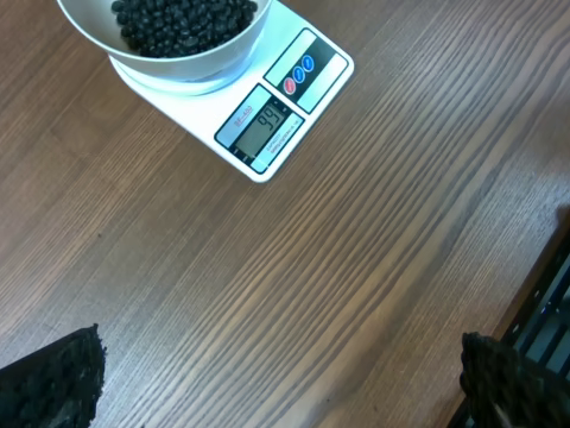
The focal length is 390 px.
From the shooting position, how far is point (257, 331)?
337mm

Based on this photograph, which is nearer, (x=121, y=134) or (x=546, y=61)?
(x=121, y=134)

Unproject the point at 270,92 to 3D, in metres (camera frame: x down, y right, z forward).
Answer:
(-0.110, -0.013, 0.349)

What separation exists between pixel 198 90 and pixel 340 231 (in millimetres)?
175

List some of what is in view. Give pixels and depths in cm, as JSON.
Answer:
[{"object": "scale", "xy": [290, 107], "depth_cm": 35.0}, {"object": "bowl", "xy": [183, 65], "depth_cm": 27.6}]

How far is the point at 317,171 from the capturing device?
360 mm

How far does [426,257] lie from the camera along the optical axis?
1.153 feet

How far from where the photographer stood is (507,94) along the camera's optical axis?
378 millimetres

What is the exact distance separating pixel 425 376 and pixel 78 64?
429mm

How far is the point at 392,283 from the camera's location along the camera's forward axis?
1.138 ft

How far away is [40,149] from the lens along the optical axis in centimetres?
35.3

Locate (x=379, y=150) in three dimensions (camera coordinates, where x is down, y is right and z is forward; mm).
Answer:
(-60, 90, 365)

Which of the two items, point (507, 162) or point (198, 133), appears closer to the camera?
point (198, 133)

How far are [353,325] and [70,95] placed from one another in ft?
1.099

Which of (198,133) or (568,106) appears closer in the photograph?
(198,133)

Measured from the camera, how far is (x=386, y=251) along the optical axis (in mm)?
351

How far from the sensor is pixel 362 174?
36.1 centimetres

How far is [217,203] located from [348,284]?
13.8 centimetres
